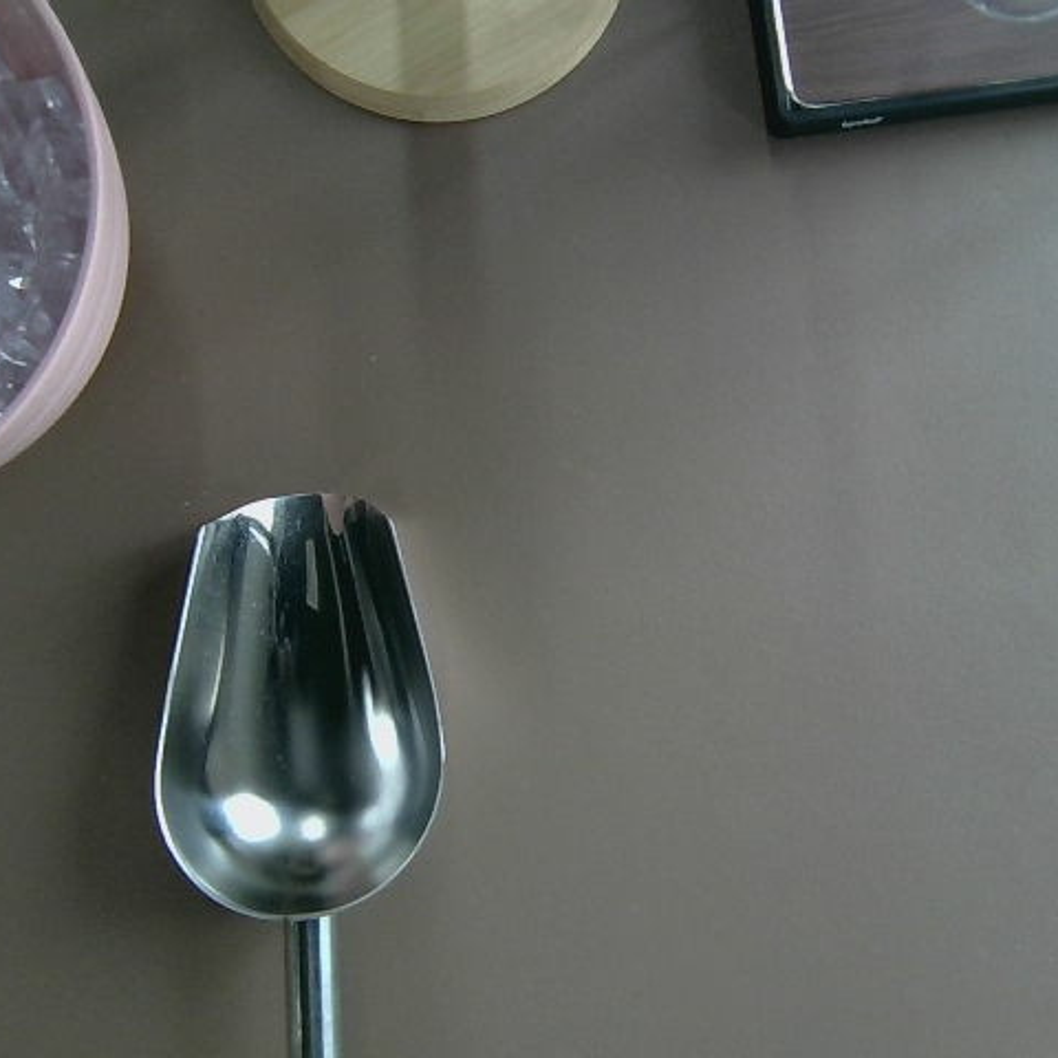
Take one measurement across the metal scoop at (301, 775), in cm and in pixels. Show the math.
True size: about 9.8 cm
Edge pixels: (158, 754), (439, 795)
Size in pixels = sqrt((439 - 158)^2 + (795 - 754)^2) = 284 px
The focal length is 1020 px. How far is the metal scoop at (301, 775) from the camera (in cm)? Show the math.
Distance = focal length * true size / size in pixels = 1020 * 9.8 / 284 = 35.2 cm
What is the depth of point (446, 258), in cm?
39.4
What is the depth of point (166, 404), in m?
0.389
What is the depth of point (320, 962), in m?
0.349
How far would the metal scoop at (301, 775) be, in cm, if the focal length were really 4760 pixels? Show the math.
Distance = focal length * true size / size in pixels = 4760 * 9.8 / 284 = 164.3 cm
